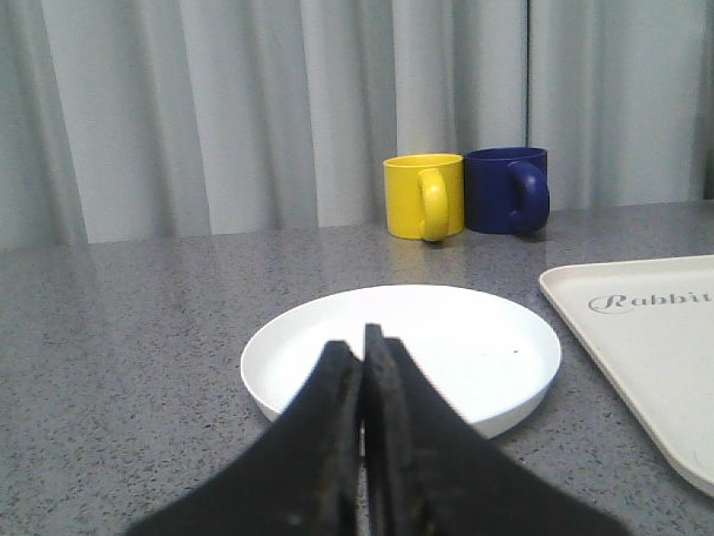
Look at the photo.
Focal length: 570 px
* **plate visible:** YES
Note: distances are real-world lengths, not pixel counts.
* **point [437, 218] to point [413, 156] straight line:** 0.13 m
* **3D distance between point [471, 238] and point [484, 121]:** 0.15 m
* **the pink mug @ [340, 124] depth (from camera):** No pink mug visible
